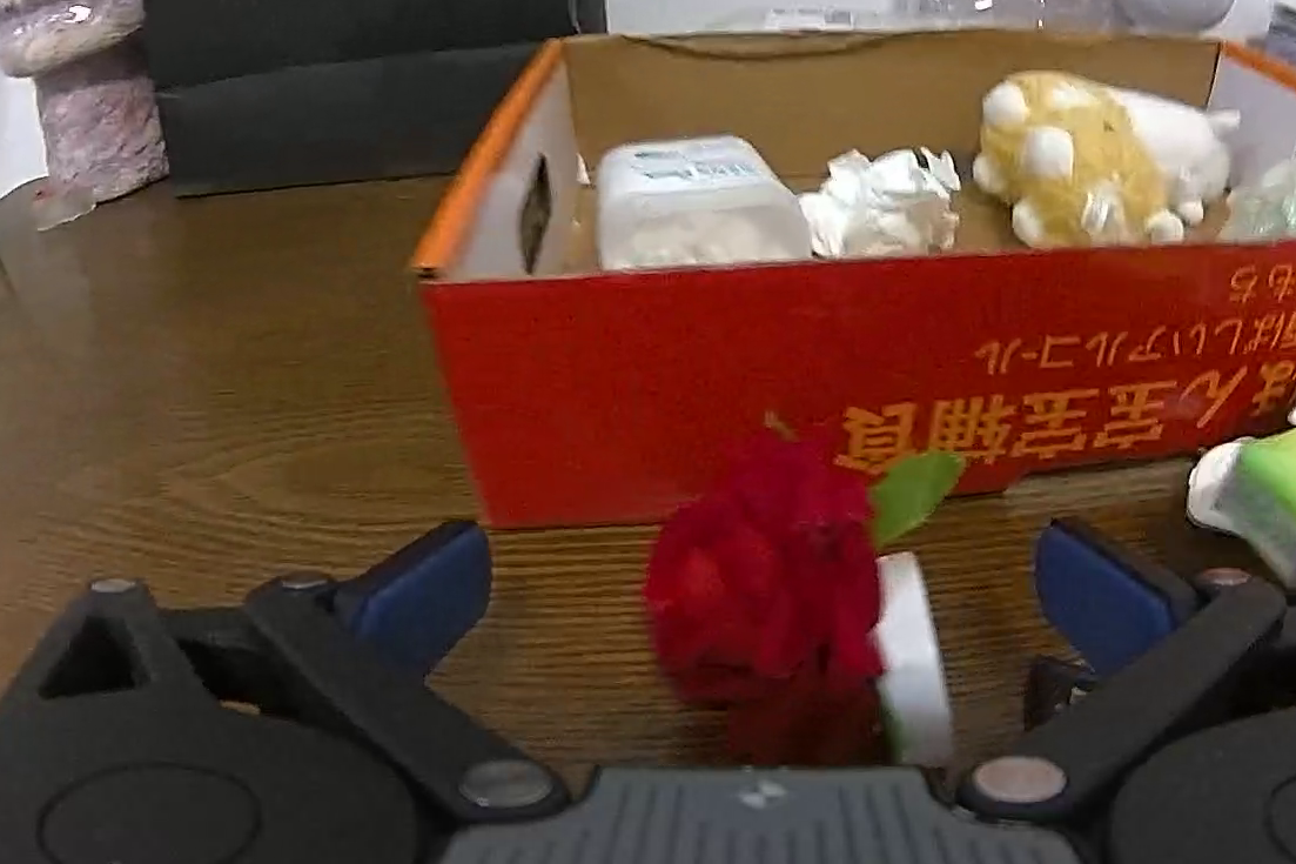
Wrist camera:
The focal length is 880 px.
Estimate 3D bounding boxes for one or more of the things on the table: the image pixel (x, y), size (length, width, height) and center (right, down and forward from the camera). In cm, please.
- red rose flower: [765, 585]; [4.3, 3.8, 5.0]; [2.0, 3.5, 15.5] cm

